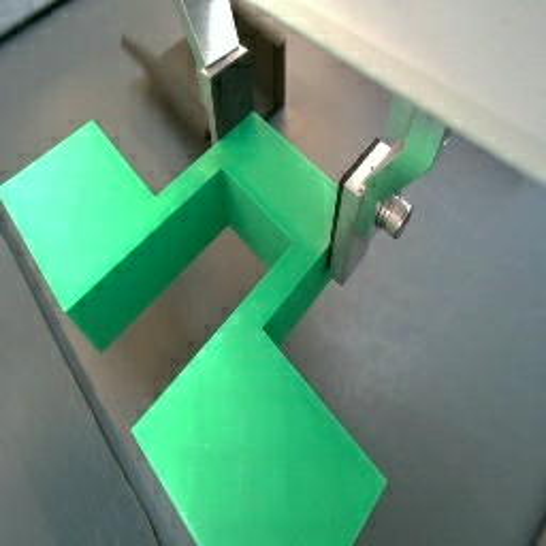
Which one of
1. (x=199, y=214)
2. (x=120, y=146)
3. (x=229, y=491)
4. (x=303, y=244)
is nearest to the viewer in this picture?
(x=229, y=491)

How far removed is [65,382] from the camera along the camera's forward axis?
0.21 metres

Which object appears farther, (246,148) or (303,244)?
(246,148)

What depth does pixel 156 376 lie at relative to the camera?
8.64 inches

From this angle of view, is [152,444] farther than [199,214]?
No

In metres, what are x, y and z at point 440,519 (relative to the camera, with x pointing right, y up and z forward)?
(0.096, -0.103, 0.183)

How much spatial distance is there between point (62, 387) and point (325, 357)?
0.17 metres

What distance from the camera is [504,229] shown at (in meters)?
0.24

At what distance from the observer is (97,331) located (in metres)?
0.14

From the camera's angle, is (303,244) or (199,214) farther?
(199,214)

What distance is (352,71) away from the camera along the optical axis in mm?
314

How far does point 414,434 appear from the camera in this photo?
0.20 metres

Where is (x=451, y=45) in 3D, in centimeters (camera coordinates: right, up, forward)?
(3.2, 2.9, 5.7)

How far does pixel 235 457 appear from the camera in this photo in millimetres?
102

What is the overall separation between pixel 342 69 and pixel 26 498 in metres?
0.34

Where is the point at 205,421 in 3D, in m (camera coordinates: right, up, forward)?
(-0.019, -0.036, 0.106)

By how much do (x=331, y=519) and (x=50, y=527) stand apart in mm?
144

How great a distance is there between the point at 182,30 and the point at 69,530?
342mm

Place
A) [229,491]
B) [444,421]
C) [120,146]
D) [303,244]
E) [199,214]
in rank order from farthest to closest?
1. [120,146]
2. [444,421]
3. [199,214]
4. [303,244]
5. [229,491]

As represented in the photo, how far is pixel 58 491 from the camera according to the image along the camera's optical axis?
0.559 ft

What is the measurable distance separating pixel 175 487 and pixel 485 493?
0.18 metres

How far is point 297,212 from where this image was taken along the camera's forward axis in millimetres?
141

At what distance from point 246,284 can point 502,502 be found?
0.18 m
